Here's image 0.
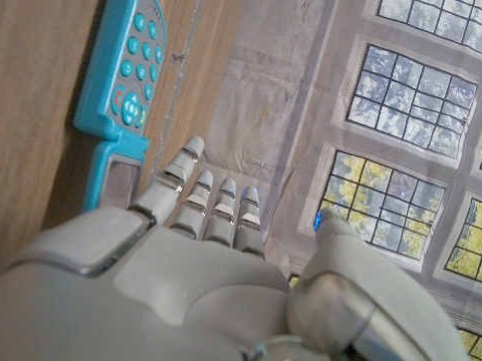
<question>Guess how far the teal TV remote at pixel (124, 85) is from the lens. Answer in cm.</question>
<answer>13.0</answer>
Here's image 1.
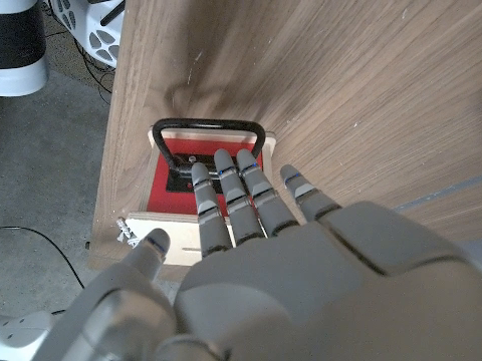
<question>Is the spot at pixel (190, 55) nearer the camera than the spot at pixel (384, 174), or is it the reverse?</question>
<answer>spot at pixel (190, 55)</answer>
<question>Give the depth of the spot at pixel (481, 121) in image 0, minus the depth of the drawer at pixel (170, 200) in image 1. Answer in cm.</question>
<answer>35.1</answer>
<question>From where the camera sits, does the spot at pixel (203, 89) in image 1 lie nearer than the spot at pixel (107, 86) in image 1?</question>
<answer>yes</answer>
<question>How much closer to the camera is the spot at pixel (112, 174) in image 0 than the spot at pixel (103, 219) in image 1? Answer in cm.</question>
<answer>32.1</answer>
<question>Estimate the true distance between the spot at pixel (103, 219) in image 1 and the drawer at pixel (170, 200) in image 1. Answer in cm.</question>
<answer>33.2</answer>
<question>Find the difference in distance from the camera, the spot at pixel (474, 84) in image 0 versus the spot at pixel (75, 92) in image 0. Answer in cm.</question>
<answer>43.9</answer>
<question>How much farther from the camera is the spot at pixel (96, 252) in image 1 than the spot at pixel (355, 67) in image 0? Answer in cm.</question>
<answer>8.8</answer>
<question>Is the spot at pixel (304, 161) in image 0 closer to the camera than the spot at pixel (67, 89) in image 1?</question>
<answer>yes</answer>
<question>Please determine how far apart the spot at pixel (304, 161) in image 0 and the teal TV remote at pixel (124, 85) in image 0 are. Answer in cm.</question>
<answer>45.3</answer>
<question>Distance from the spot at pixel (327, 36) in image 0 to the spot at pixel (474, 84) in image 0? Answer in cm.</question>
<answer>36.3</answer>
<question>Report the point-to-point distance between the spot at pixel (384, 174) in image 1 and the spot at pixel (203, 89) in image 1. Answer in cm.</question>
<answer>26.8</answer>
